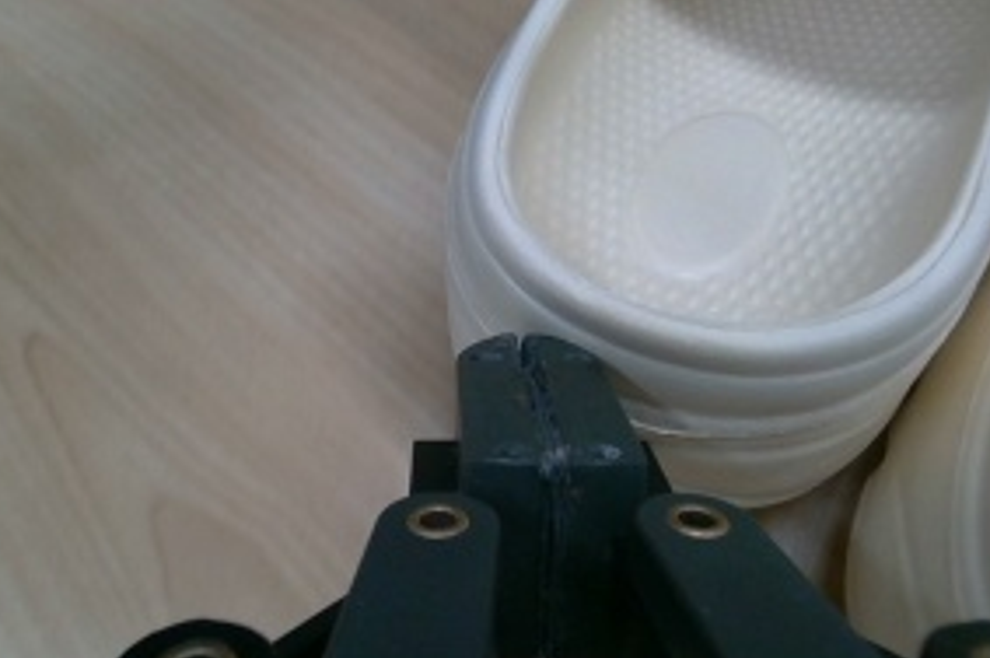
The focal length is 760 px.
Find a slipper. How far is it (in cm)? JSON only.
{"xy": [743, 152], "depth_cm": 14.0}
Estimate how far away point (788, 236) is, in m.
0.126
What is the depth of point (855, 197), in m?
0.125
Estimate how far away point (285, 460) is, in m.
0.161
